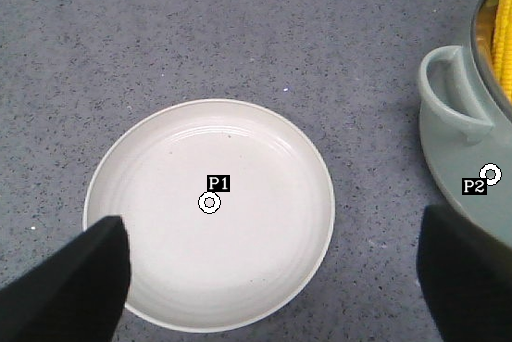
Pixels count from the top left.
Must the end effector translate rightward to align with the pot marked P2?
Yes
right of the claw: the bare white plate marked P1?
No
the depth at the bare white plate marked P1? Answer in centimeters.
Roughly 38.0 cm
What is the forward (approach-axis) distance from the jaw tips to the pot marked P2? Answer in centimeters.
Roughly 17.7 cm
